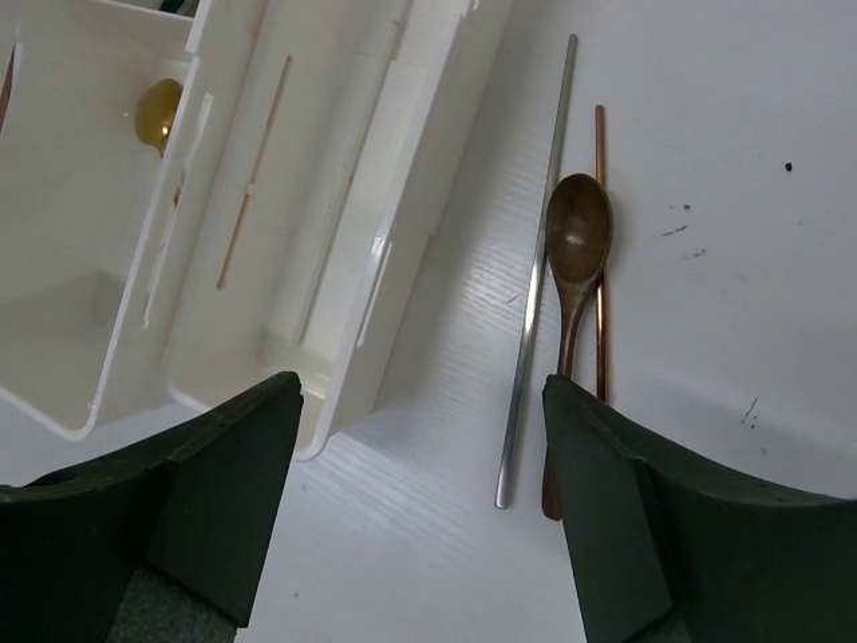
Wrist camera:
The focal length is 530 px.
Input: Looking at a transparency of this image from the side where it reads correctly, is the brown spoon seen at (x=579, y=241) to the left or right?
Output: right
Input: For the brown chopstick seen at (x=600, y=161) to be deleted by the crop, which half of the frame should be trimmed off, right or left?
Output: right
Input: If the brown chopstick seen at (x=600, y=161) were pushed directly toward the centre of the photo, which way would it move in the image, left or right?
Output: left
